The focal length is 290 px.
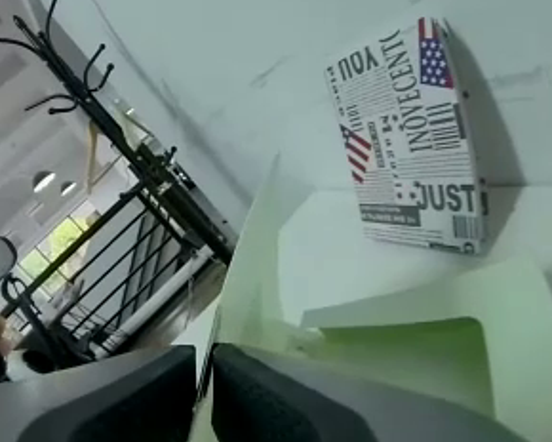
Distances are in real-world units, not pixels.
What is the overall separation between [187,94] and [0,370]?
2.686ft

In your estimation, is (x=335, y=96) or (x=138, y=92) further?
(x=138, y=92)

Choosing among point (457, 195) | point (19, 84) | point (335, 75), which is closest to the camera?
point (457, 195)

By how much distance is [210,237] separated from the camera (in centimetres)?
96.1

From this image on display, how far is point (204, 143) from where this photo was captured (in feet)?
3.22

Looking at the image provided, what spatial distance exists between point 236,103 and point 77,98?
1.687 ft

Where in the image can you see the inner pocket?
(431, 351)

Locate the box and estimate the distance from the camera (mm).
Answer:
[412, 138], 332 mm

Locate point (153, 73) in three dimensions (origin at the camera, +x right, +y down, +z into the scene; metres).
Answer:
(-0.383, -0.488, 0.814)

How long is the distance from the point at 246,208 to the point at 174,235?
1.81 metres

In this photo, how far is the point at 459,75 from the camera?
0.28m

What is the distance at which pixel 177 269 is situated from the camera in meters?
2.81

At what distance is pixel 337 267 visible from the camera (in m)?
0.46

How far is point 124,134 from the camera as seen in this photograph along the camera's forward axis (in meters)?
0.76

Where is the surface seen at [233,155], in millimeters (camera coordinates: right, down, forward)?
(-131, -209, 894)

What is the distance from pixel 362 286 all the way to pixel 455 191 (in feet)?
0.55

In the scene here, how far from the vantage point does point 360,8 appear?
0.32 metres

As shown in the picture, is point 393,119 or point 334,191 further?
point 334,191

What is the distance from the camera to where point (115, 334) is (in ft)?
7.51
